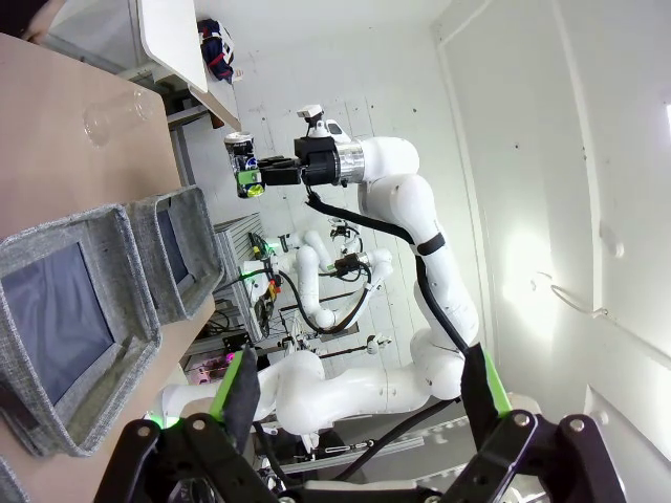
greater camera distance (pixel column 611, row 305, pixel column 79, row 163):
Pixel column 611, row 305.
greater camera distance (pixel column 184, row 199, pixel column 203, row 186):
Pixel column 203, row 186.
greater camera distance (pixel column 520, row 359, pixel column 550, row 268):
Pixel column 520, row 359.
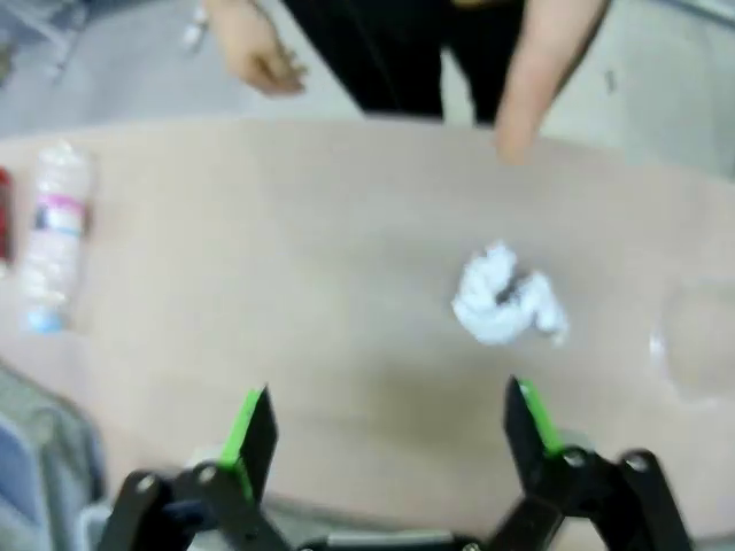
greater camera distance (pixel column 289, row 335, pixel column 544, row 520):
Pixel column 289, row 335.
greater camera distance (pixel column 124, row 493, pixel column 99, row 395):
Pixel column 99, row 395.
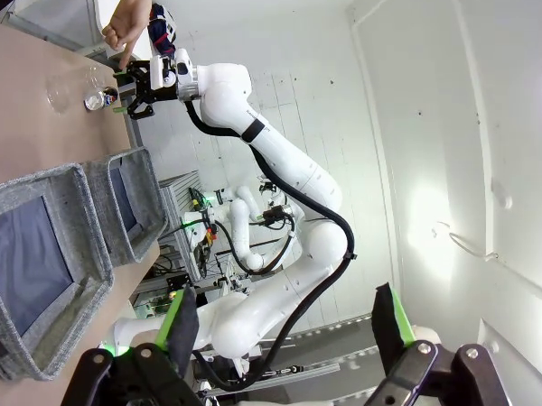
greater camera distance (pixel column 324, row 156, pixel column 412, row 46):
Pixel column 324, row 156.
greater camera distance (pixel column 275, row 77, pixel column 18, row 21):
Pixel column 275, row 77.
